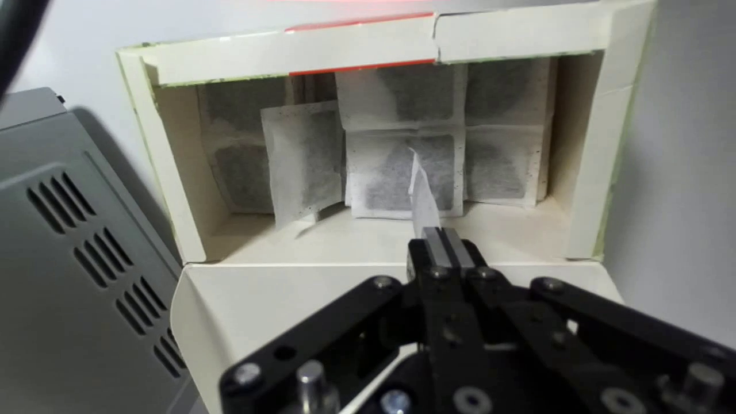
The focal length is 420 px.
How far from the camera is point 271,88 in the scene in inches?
10.96

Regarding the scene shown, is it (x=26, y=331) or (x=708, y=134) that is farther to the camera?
(x=708, y=134)

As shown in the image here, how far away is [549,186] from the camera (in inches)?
11.32

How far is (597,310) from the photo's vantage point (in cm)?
11.1

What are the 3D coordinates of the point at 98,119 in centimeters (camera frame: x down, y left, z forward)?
(-7.5, 22.7, 35.5)

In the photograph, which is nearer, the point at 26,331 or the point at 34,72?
the point at 26,331

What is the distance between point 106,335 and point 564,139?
353 millimetres

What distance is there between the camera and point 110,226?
13.69 inches

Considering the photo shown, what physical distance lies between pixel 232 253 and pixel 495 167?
0.606 feet

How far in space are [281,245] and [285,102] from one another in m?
0.095

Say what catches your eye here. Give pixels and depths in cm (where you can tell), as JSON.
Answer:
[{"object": "loose bag", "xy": [305, 165], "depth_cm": 28.4}, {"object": "stacked bags", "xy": [425, 95], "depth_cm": 26.1}, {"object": "tea bag", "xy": [423, 204]}]

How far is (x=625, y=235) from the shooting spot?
1.161 ft

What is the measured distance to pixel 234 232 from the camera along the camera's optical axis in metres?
0.303

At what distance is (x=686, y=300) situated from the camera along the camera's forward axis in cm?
37.6

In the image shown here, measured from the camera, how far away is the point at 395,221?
30.3 centimetres

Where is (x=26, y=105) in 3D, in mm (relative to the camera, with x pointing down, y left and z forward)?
(-76, 251, 310)

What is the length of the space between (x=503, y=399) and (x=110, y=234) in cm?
35.8
